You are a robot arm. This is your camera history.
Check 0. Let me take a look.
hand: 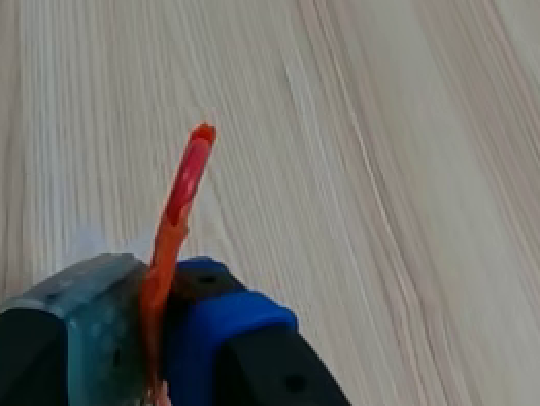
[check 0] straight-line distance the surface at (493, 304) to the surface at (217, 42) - 0.194 metres
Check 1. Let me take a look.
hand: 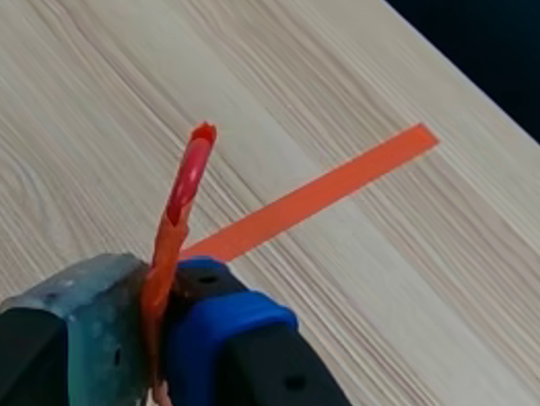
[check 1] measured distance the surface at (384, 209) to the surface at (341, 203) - 0.028 metres
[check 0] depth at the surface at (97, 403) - 0.111 metres
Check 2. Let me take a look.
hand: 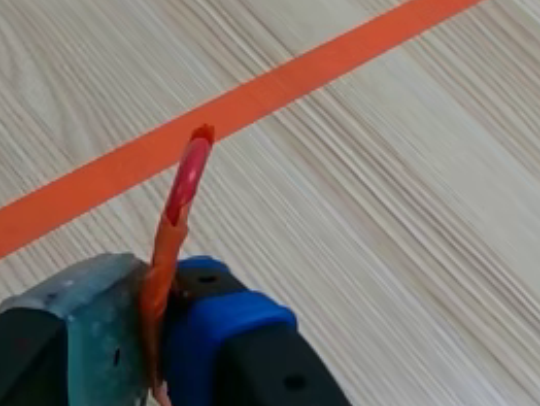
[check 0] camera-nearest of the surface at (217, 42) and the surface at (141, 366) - The surface at (141, 366)
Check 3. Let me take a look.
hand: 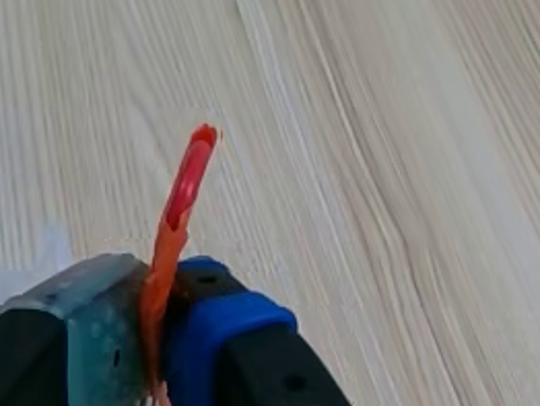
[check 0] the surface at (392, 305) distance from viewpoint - 0.371 metres
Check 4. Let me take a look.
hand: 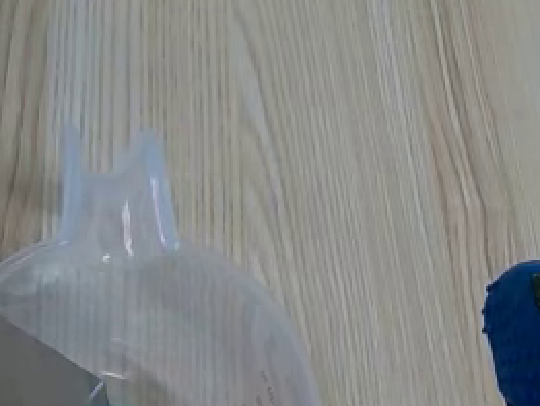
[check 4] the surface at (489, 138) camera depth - 0.359 metres
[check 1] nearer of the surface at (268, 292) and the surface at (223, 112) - The surface at (268, 292)
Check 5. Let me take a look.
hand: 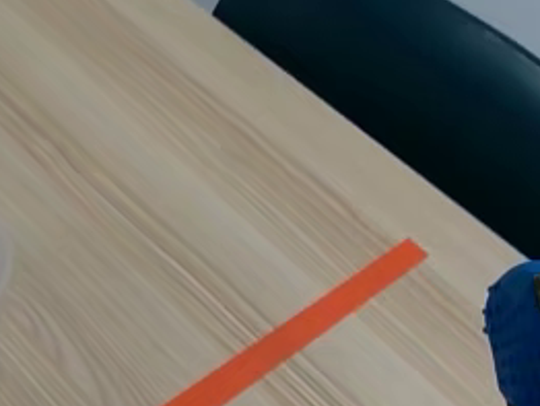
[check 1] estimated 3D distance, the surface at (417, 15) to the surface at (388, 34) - 0.045 metres
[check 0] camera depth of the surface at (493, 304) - 0.397 metres
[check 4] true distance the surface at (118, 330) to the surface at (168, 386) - 0.026 metres
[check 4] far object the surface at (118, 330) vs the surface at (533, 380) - The surface at (118, 330)
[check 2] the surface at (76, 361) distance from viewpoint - 0.105 metres
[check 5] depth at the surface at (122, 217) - 0.519 metres
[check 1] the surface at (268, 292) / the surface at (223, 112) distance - 0.133 metres
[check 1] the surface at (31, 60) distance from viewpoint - 0.518 metres
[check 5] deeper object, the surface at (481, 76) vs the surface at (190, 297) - The surface at (481, 76)
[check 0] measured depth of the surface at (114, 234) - 0.335 metres
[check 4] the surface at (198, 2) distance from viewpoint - 0.344 metres
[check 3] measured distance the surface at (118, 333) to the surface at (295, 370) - 0.034 metres
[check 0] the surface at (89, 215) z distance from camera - 0.335 metres
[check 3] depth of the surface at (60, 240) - 0.314 metres
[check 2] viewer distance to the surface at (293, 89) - 0.382 metres
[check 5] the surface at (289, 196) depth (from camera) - 0.574 metres
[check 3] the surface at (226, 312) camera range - 0.107 metres
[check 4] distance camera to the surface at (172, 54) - 0.329 metres
